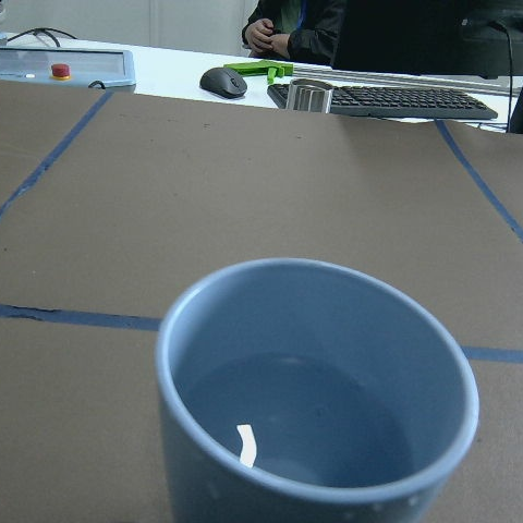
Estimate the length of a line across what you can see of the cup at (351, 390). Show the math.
True span ≈ 7.5 cm
Endpoints: (159, 390), (476, 390)
Span in the image = 476 - 159 = 317 px
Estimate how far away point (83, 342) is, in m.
0.26
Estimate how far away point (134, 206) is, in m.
0.39
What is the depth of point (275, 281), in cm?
15.7
